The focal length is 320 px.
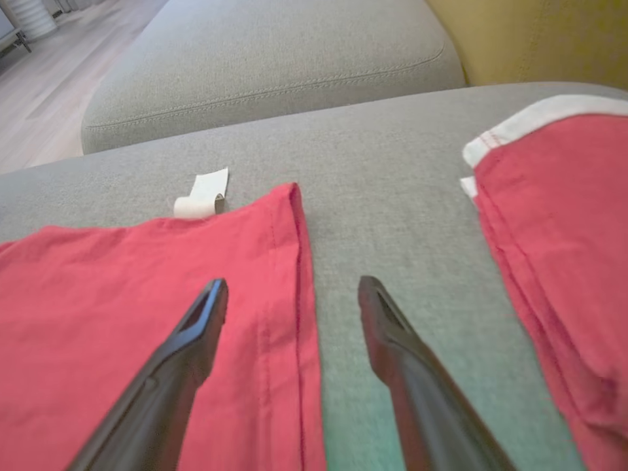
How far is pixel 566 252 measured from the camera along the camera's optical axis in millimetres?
139

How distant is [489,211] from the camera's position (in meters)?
0.169

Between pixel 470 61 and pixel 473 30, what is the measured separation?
0.035 metres

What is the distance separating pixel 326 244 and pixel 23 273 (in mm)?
179

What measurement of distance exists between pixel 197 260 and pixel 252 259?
32mm

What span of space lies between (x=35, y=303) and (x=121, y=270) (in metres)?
0.049

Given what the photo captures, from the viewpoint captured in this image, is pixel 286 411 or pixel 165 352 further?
pixel 286 411

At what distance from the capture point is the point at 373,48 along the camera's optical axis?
0.406 m

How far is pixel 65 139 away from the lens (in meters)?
1.174

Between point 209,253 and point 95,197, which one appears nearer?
point 209,253

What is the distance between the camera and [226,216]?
0.615 feet

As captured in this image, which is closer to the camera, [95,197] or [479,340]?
[479,340]

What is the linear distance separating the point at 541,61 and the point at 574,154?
276 millimetres

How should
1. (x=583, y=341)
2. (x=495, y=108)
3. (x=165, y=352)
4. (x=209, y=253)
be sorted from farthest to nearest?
(x=495, y=108)
(x=209, y=253)
(x=583, y=341)
(x=165, y=352)

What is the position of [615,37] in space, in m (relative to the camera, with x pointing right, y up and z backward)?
(0.288, 0.189, -0.326)

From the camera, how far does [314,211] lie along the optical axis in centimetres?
19.1

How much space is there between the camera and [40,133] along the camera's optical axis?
4.112 feet

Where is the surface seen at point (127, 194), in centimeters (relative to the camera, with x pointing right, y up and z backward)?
(-13.6, 3.0, -22.8)

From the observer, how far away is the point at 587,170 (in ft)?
0.488

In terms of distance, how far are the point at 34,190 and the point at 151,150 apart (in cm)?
10.8

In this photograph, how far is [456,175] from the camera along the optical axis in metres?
0.199

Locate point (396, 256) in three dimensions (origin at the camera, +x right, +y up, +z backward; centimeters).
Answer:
(4.1, -1.0, -16.3)

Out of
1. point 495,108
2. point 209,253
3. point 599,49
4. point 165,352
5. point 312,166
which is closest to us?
point 165,352
